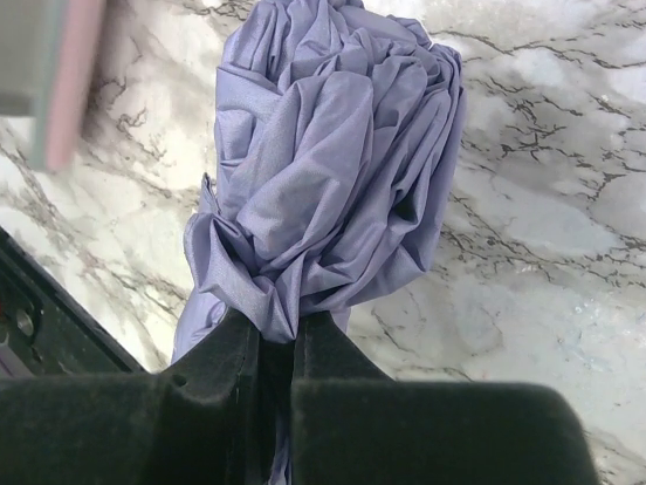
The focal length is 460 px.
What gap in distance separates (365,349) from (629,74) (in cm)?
18.7

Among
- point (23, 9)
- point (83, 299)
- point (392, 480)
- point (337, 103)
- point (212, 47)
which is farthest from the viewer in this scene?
point (83, 299)

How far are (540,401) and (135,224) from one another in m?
0.358

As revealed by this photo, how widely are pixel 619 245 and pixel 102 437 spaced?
21.8 centimetres

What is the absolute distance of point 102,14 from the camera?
0.304 m

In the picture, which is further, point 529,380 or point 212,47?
point 212,47

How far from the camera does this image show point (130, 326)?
39.6 cm

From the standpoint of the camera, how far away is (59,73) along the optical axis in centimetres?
29.2

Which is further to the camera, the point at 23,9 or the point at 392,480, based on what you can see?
the point at 23,9

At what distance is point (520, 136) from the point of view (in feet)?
0.667

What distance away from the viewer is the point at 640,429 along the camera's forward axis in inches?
8.45

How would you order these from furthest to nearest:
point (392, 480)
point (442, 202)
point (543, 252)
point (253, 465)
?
point (543, 252) > point (442, 202) > point (253, 465) > point (392, 480)

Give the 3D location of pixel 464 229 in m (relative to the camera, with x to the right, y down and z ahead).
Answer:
(0.069, -0.007, 0.228)

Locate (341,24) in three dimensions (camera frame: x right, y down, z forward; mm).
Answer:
(4, -52, 107)

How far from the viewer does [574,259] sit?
0.681ft

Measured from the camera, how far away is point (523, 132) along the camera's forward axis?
0.664 ft

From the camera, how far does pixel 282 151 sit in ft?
0.322

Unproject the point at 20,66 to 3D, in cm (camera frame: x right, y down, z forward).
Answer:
(-23.8, -13.8, 34.6)

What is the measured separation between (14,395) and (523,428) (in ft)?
0.119

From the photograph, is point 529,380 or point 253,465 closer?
point 253,465

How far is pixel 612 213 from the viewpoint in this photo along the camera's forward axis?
195 mm

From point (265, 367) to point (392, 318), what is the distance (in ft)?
0.590

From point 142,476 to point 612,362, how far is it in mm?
233
